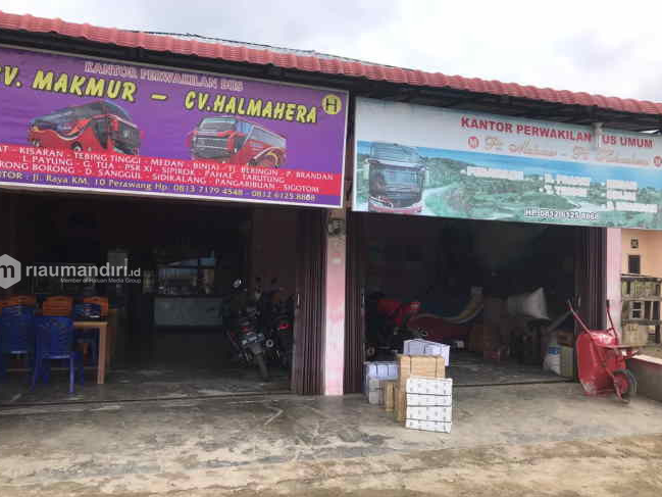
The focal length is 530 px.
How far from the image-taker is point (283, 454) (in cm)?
470

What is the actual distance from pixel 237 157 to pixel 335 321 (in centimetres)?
245

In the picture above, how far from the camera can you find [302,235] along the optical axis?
6.77 meters

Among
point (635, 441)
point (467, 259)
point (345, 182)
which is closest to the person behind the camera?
point (635, 441)

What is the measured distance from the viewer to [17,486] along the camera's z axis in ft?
12.7

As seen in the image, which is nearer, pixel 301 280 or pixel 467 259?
pixel 301 280

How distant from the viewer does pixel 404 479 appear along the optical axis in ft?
14.0

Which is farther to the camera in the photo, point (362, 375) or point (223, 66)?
point (362, 375)

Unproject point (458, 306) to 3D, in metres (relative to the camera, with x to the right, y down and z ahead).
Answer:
(2.64, 1.21, 11.09)

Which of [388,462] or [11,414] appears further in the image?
[11,414]

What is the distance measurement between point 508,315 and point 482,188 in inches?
184

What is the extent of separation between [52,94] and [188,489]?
145 inches

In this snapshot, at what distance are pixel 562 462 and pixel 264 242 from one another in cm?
817

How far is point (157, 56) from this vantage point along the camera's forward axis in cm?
516

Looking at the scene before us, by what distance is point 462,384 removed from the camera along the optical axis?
7.66 metres

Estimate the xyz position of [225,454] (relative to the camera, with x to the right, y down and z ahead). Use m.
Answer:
(-0.92, 1.80, 4.65)

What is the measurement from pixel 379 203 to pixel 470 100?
5.43 ft

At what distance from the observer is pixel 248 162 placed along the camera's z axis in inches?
214

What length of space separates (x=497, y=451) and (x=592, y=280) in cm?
404

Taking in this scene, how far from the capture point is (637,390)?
291 inches

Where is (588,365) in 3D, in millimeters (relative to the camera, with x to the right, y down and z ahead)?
(3432, 1567, 7154)

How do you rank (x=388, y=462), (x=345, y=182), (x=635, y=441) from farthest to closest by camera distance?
(x=345, y=182)
(x=635, y=441)
(x=388, y=462)

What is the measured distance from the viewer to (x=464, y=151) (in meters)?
6.22
